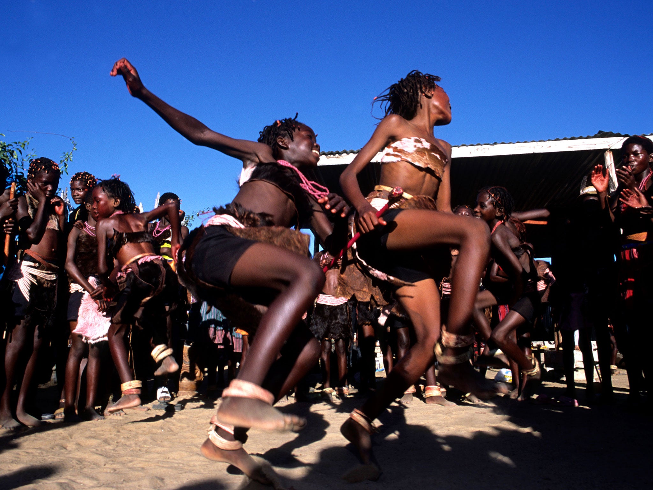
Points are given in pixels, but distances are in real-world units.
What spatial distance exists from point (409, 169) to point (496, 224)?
104 inches

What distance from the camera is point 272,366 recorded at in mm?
2500

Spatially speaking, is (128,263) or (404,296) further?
(128,263)

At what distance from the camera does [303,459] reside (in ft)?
10.0

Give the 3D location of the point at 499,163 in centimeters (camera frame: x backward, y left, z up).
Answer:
(-860, -312, 146)

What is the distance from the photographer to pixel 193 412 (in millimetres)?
4965

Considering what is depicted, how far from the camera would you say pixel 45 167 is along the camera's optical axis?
454 centimetres

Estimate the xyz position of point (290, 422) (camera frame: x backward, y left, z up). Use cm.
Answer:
(-180, 14, -67)

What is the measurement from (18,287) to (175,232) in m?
1.42

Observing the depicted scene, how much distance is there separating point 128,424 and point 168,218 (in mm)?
2016

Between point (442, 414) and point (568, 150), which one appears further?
point (568, 150)

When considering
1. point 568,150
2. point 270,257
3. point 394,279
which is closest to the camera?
point 270,257

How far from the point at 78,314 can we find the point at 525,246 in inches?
180

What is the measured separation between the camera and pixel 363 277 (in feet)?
11.1

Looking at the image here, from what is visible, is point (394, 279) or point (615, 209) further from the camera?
point (615, 209)

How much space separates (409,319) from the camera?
2.78m

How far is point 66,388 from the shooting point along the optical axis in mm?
4531

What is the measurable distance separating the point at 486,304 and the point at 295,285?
3565 mm

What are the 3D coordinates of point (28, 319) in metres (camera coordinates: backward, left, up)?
(-4.20, 2.62, -0.65)

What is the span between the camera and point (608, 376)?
15.6ft

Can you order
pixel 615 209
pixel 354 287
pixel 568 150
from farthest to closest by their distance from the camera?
pixel 568 150 > pixel 615 209 > pixel 354 287

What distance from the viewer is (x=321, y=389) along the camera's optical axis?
279 inches

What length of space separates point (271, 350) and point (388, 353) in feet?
15.9
